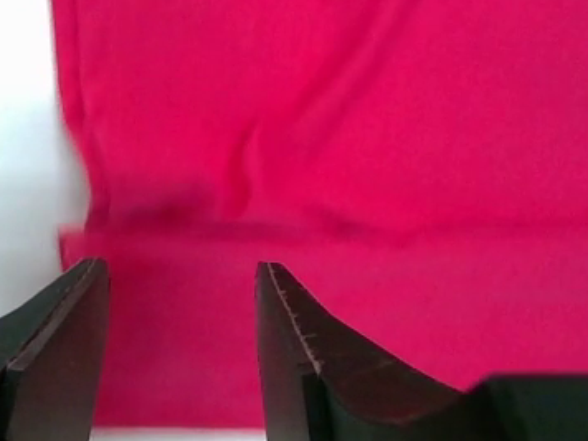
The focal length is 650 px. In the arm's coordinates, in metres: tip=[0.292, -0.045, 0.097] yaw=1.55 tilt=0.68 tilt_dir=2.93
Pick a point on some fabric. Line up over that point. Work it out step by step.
Fabric: at (403, 52)
Where the gripper would land: (151, 195)
Gap right in the picture ~ 0.092 m
Gap up in the picture ~ 0.052 m
Picture right, in the arm's axes = (cos(yaw), sin(yaw)) = (cos(1.55), sin(1.55)) = (0.021, 1.000)
Picture up, in the arm's axes = (-sin(yaw), cos(yaw)) = (-1.000, 0.021)
Move = gap right * picture right + gap up * picture up = 0.092 * (0.021, 1.000) + 0.052 * (-1.000, 0.021) = (-0.050, 0.093) m
Target = tip + move = (0.292, -0.045) + (-0.050, 0.093) = (0.242, 0.048) m
Distance to move = sqrt((-0.050)**2 + 0.093**2) = 0.106 m
Lined up before the move (within 0.02 m)? 0.106 >= 0.02, so no
